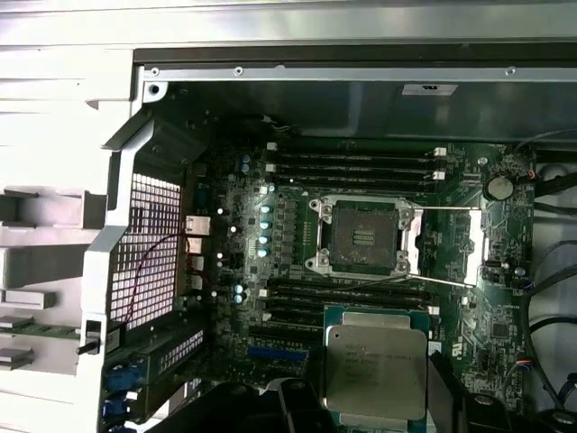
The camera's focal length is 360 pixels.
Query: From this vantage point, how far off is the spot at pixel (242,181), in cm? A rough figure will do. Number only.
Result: 32
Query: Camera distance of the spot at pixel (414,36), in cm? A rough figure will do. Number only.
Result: 31
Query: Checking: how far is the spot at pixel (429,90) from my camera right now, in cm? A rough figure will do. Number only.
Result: 20
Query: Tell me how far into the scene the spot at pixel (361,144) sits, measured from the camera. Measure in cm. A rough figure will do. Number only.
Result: 31
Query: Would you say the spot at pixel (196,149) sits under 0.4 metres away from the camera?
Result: yes
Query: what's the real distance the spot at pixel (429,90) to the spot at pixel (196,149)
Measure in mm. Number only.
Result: 169
